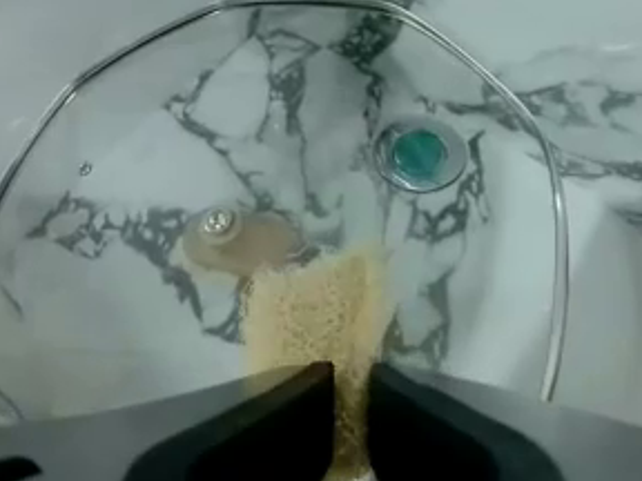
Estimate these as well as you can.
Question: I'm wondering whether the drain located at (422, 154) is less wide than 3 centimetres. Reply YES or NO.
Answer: NO

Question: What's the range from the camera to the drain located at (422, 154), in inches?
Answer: 8 inches

